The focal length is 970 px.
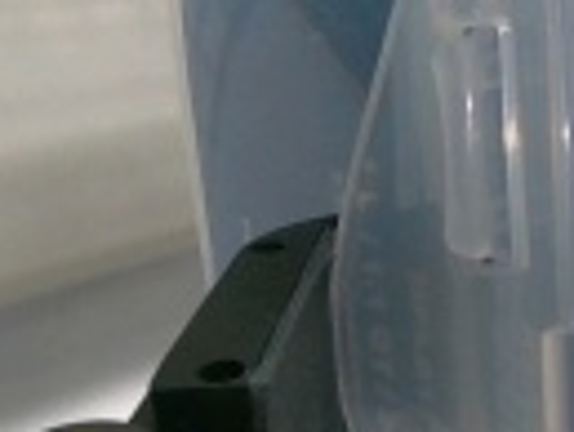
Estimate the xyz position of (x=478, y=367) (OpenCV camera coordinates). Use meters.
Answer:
(0.020, 0.016, 0.102)

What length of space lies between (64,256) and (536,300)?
0.255 metres

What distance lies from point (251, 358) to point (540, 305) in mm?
31

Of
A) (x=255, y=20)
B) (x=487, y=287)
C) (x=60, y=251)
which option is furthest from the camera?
(x=60, y=251)

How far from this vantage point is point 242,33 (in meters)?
0.135

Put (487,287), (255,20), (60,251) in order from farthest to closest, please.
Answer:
(60,251) > (255,20) > (487,287)

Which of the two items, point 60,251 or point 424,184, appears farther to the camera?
point 60,251

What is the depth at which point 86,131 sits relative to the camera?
14.99 inches

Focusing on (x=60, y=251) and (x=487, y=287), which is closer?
(x=487, y=287)

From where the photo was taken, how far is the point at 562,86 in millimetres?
91

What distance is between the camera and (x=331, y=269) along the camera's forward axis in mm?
108

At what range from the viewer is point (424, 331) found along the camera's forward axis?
10.5 cm

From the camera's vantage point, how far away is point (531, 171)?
94 millimetres

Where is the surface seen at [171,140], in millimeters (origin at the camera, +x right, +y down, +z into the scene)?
(-41, -28, 392)

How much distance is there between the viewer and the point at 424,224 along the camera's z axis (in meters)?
0.102

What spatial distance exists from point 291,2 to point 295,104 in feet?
0.042

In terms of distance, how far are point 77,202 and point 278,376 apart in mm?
279

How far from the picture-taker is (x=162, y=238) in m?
0.353

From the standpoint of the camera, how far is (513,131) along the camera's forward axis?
94mm

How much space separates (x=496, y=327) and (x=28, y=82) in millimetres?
317

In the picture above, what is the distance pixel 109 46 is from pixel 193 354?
1.150ft

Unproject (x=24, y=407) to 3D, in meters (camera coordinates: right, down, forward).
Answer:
(-0.073, 0.056, 0.294)
